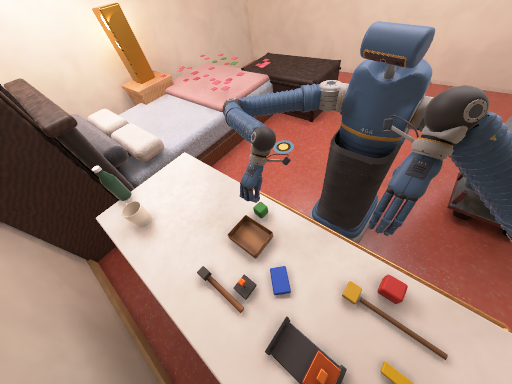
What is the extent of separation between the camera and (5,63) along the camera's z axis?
6.706 ft

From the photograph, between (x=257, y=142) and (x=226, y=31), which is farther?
(x=226, y=31)

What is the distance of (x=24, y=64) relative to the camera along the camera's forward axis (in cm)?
213.7

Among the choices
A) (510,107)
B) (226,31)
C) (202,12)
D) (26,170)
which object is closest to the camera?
(26,170)

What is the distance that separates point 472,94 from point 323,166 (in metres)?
1.892

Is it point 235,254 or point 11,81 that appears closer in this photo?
point 235,254

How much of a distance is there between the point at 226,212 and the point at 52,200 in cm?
136.7

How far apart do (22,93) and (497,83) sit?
513.0 cm

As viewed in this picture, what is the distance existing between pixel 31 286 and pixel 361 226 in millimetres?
1995

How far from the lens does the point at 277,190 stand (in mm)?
2065

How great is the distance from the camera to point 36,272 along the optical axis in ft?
3.720

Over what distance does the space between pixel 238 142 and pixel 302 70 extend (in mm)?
1233

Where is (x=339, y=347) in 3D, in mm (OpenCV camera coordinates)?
(241, 448, 570)

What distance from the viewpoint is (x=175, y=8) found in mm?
2970

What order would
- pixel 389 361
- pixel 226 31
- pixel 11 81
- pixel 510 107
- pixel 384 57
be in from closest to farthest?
pixel 389 361 → pixel 384 57 → pixel 11 81 → pixel 510 107 → pixel 226 31

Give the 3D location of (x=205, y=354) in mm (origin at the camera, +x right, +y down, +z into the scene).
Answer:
(-154, 497, 604)

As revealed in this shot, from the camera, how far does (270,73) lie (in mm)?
2643

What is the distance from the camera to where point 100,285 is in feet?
5.245

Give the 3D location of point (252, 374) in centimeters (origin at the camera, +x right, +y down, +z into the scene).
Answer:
(-1.0, 51.7, 56.0)

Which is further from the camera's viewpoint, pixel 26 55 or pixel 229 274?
pixel 26 55

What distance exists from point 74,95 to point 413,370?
3808 millimetres

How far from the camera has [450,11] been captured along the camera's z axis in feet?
7.780

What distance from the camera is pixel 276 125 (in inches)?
110.34
